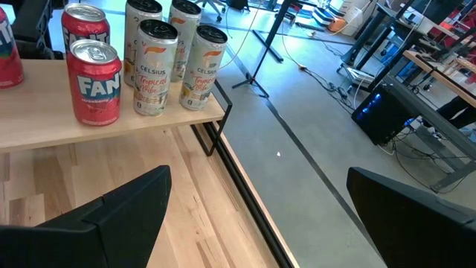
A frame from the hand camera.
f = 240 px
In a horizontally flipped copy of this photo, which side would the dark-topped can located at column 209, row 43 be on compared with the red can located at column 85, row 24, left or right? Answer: left
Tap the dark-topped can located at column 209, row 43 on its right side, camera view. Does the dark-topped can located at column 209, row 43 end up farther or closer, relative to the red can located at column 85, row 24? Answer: closer
